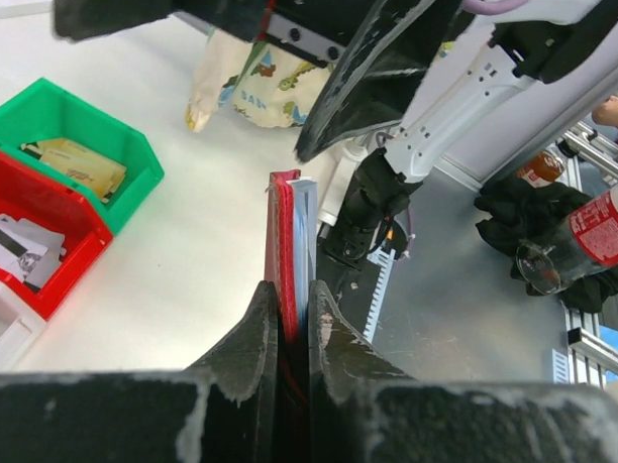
Operator: What margin of depth does the green bin seen at <73, 105> have over the point at <416, 52>?
Robot: 361 mm
Operator: Based on this photo, what's the distance between the point at <129, 320> and the point at <160, 10>?
Robot: 394 mm
Operator: how much further back is the point at <160, 10> compared to the card holder seen at <287, 236>
Robot: 76 mm
Operator: Find out if the point at <129, 320> is farther than 1200 mm from the camera
Robot: No
Operator: Which is the more faraway one, the point at <100, 25> or the point at <147, 288>?
Robot: The point at <147, 288>
Operator: what depth is the point at <165, 221> at
Robot: 583 mm
Operator: Camera-to-point at <137, 8> range?
Robot: 171 mm
